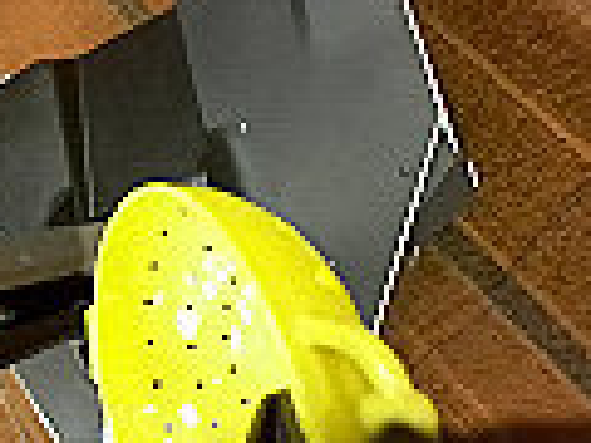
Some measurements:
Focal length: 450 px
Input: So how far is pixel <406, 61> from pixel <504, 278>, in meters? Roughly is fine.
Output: roughly 0.38 meters
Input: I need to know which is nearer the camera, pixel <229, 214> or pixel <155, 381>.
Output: pixel <229, 214>
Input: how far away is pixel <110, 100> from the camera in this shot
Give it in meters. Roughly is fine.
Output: roughly 0.53 meters
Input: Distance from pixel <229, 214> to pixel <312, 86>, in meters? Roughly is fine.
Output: roughly 0.30 meters
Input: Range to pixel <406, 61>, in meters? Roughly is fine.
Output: roughly 0.39 meters
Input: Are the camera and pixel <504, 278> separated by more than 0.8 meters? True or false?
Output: false
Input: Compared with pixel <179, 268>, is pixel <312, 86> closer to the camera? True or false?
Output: false
